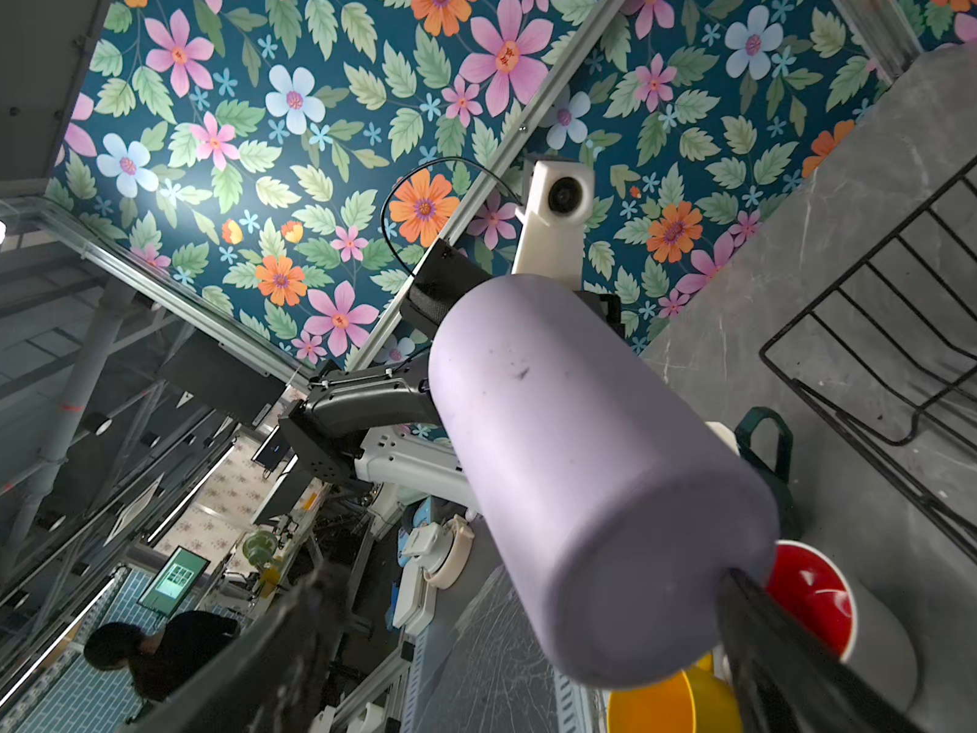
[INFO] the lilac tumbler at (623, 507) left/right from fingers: right: 2.1 cm
